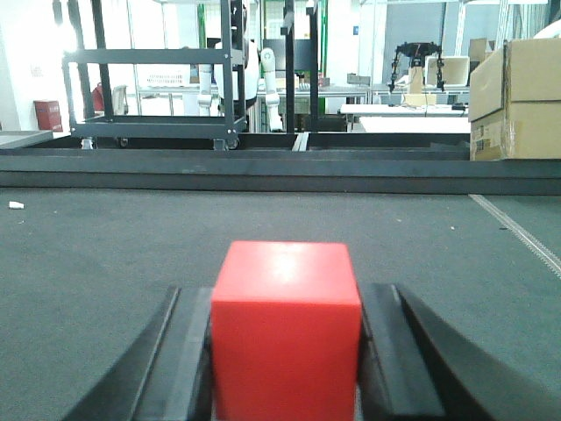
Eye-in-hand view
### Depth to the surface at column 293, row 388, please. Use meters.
0.094 meters

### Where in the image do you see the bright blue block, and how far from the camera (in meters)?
This image doesn't seem to have a bright blue block in it.

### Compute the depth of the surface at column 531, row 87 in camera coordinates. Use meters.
0.902 meters

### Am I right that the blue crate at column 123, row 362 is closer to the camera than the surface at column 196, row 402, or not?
I can't answer that: there isn't a blue crate in the photo.

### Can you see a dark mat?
yep

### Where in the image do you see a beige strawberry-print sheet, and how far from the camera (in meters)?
I can't answer that: there isn't a beige strawberry-print sheet in the photo.

